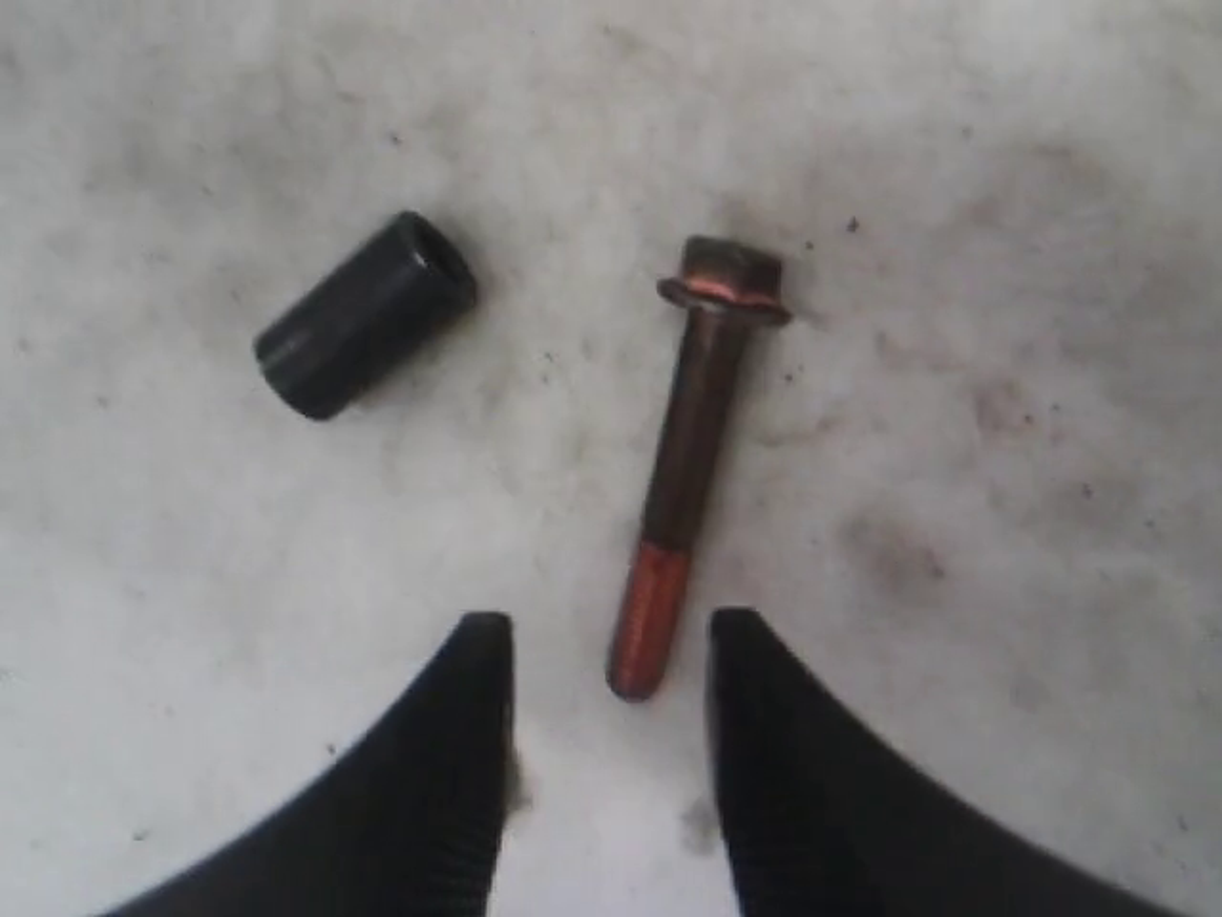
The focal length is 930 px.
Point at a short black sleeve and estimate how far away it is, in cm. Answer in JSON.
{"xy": [365, 316], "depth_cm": 14.6}
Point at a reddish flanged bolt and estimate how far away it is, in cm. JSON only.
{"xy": [692, 461], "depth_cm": 14.3}
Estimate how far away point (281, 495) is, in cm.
17.0
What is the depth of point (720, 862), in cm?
16.3
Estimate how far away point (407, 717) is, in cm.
8.9
